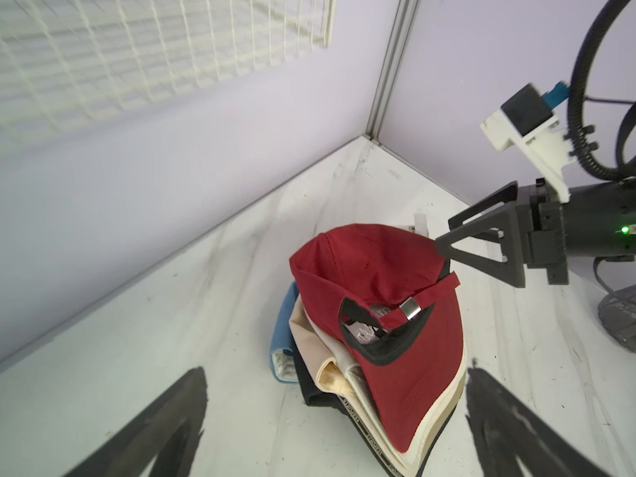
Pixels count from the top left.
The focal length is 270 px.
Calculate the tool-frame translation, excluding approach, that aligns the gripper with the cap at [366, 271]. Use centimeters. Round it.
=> 3 centimeters right; 11 centimeters down
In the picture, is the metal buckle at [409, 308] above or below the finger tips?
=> above
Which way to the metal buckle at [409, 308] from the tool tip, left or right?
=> right
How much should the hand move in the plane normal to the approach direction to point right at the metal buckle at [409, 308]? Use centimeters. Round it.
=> 8 centimeters right; 13 centimeters down
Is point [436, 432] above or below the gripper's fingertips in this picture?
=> below
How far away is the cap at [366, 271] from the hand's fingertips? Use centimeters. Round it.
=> about 25 centimeters
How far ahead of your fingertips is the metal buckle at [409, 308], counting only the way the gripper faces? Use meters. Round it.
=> about 0.19 meters
